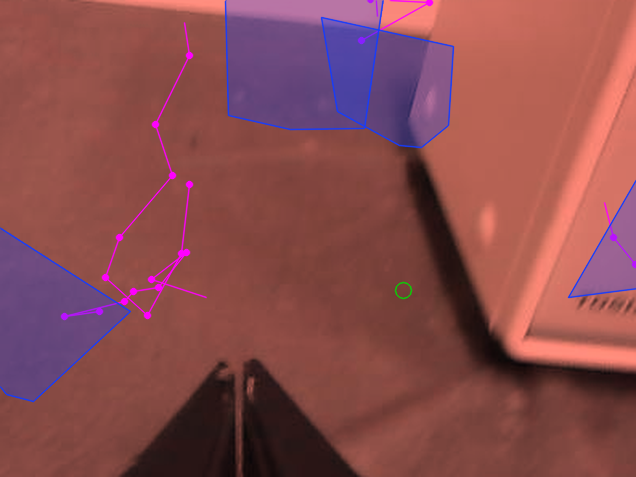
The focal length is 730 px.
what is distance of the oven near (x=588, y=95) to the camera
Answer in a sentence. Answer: The depth is 23.2 centimeters.
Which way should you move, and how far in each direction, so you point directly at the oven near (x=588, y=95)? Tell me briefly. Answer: Just 10.9 centimeters to the right and 2.3 centimeters up.
